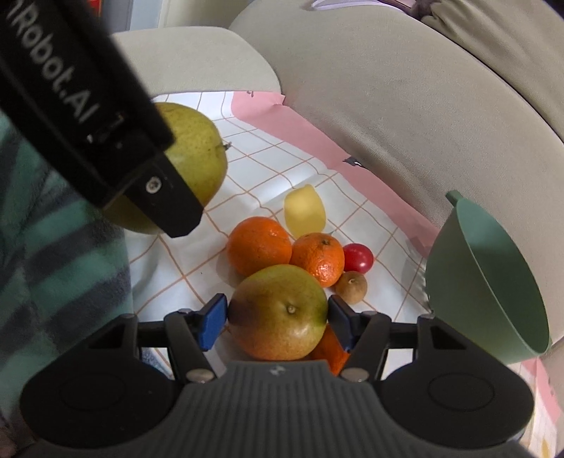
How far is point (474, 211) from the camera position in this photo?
0.816 feet

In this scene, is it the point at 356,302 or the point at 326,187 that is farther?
the point at 326,187

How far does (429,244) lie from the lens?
28.8 cm

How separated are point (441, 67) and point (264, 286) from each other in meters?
0.42

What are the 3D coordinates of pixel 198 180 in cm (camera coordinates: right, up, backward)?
(-3.3, 2.3, -10.1)

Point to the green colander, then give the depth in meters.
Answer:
(493,274), 0.262 meters

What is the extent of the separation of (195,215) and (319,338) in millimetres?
84

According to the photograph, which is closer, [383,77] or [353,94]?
[383,77]

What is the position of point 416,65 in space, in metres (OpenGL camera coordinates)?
(0.213, 0.269, -0.305)

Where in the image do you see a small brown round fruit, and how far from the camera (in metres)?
(351,287), 0.195 metres

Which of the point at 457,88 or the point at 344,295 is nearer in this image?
the point at 344,295

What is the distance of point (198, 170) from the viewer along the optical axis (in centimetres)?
10.0

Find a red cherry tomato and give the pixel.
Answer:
(357,257)

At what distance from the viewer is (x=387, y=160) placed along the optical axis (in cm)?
37.2

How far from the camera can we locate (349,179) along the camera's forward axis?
307mm

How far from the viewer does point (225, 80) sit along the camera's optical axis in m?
0.35

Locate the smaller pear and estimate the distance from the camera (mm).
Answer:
[282,331], 115 mm

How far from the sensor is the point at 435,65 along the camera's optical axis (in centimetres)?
29.1

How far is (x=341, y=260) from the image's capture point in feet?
0.64

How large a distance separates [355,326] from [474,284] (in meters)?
0.13

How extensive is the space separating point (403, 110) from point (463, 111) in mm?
97
